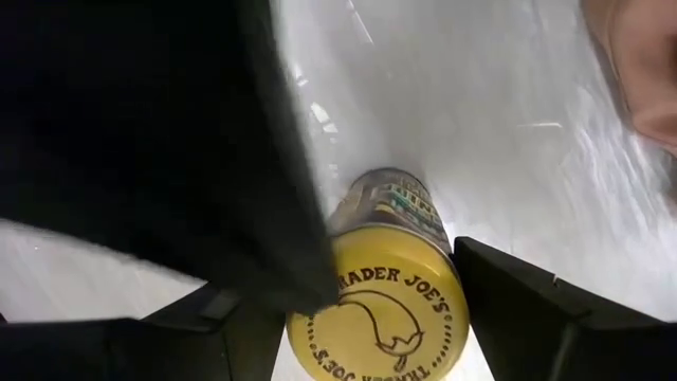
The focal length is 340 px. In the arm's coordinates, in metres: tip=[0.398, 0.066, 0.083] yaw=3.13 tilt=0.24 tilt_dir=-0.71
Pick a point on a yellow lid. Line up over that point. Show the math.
Yellow lid: at (382, 311)
Going straight down, the gripper lands at: (379, 249)
Gap right in the picture ~ 0.003 m
Gap up in the picture ~ -0.009 m
Picture right, in the arm's axes = (cos(yaw), sin(yaw)) = (cos(3.13), sin(3.13)) = (-1.000, 0.012)
Picture up, in the arm's axes = (-sin(yaw), cos(yaw)) = (-0.012, -1.000)
Move = gap right * picture right + gap up * picture up = 0.003 * (-1.000, 0.012) + (-0.009) * (-0.012, -1.000) = (-0.003, 0.009) m
Target = tip + move = (0.398, 0.066) + (-0.003, 0.009) = (0.395, 0.075) m
Length of the move = sqrt((-0.003)**2 + 0.009**2) = 0.009 m
Lined up already (within 0.02 m)? 0.009 < 0.02, so yes
